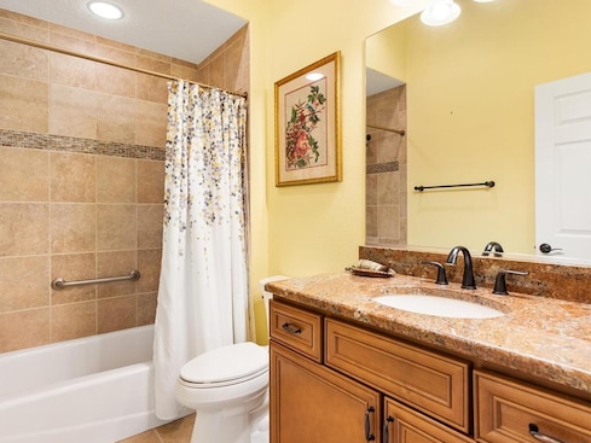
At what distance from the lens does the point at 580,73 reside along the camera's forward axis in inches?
39.4

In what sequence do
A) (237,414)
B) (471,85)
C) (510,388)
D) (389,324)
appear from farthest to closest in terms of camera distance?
1. (237,414)
2. (471,85)
3. (389,324)
4. (510,388)

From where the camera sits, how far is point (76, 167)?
2.21 metres

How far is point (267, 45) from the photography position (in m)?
2.15

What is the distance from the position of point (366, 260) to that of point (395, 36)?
0.99m

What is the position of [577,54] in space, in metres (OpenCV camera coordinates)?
(0.85, -0.50, 1.01)

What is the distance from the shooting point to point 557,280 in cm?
101

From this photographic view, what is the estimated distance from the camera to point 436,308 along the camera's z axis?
1.11 metres

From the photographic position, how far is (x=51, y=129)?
2.12 m

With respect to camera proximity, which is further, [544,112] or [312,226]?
[312,226]

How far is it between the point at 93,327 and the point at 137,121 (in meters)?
1.47

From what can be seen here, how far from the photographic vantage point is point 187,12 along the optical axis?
6.47 feet

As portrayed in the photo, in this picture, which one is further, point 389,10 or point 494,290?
point 389,10

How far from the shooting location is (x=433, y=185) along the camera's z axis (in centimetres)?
141

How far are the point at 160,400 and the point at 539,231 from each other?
190 cm

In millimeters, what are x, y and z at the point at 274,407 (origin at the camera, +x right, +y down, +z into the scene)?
(-73, 673, 1222)

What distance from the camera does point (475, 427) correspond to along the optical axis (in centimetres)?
68

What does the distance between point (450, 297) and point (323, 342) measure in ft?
1.50

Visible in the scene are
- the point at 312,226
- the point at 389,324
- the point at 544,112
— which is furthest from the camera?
the point at 312,226

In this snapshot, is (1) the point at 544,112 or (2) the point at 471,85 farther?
(2) the point at 471,85

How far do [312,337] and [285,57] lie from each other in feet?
5.43

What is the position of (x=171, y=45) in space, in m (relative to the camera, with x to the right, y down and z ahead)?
(-0.87, -1.24, 2.36)

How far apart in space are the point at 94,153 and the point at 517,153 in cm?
241
